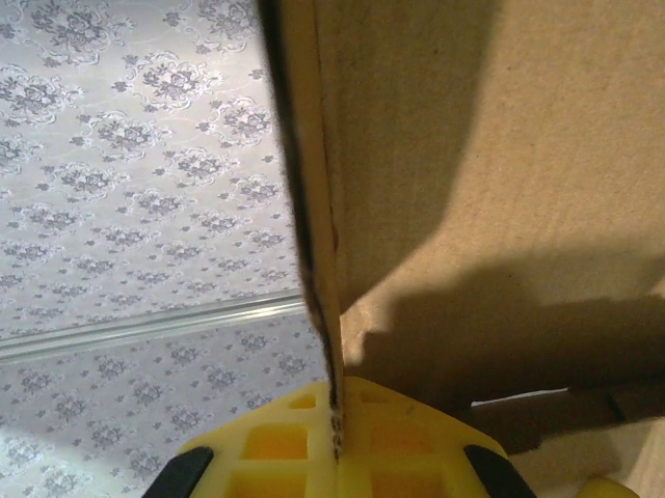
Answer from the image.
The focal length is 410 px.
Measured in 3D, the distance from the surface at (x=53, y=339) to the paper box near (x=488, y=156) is 87.3 cm.
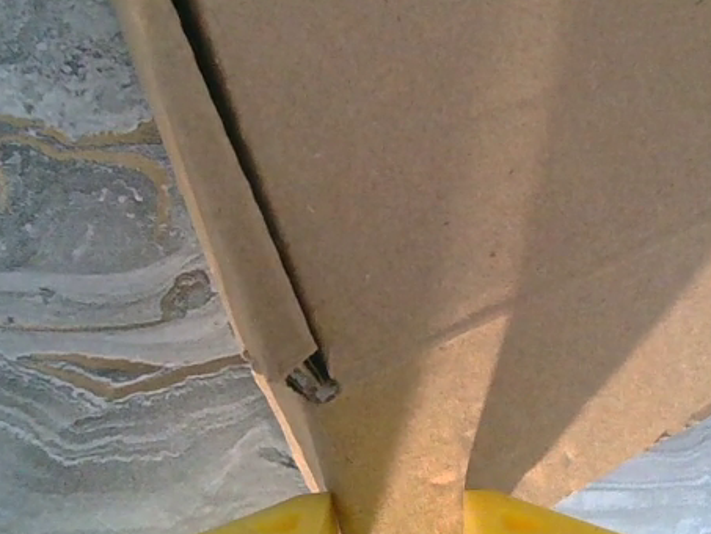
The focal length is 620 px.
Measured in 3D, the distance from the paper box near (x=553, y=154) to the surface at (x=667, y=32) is 3.1 cm.
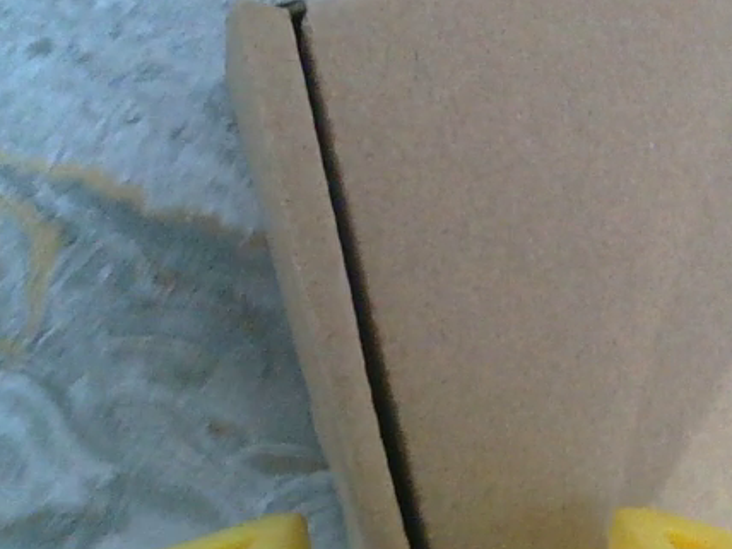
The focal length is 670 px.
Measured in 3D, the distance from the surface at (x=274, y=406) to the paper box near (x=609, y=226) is 6.4 cm.
